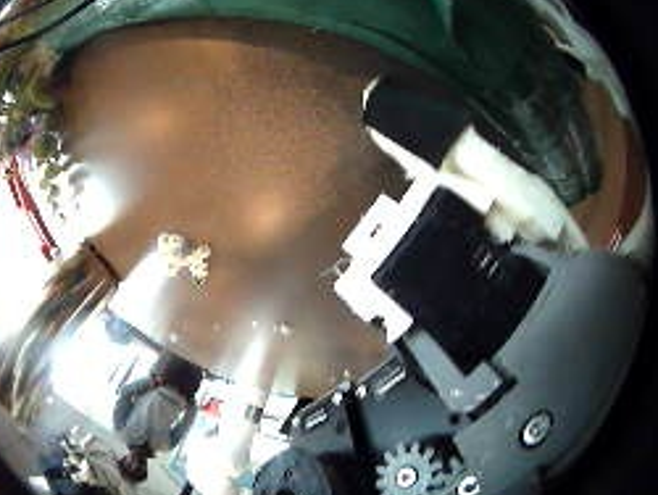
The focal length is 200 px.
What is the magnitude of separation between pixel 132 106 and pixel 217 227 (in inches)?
3.18

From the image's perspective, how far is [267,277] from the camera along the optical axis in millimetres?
117

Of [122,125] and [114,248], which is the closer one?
[122,125]

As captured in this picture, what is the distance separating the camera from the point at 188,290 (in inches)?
5.84

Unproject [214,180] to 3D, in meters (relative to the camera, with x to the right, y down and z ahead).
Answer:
(-0.051, -0.031, 0.077)

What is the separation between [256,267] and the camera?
112mm

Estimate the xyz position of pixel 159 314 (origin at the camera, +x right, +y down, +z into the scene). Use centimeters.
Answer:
(-24.5, 10.8, 22.0)

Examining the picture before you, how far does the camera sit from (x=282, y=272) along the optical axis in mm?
111

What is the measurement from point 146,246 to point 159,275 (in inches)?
1.54

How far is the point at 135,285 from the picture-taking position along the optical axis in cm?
17.6

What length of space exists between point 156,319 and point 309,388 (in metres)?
0.282

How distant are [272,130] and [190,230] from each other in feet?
0.263

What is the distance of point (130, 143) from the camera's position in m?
0.064

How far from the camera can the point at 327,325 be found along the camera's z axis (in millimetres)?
143

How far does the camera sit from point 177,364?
3.158 feet

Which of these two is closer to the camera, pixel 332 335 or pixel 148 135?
pixel 148 135

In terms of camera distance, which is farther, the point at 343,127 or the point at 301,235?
the point at 301,235

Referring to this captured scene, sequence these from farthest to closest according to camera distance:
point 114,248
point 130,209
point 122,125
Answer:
1. point 114,248
2. point 130,209
3. point 122,125

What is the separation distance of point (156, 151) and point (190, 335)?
0.278 metres

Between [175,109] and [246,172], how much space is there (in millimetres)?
44

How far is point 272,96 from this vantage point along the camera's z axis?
2.14 inches

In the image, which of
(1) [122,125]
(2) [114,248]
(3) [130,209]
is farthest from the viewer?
(2) [114,248]

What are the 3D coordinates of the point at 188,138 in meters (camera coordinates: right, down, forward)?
(-0.059, -0.048, 0.064)
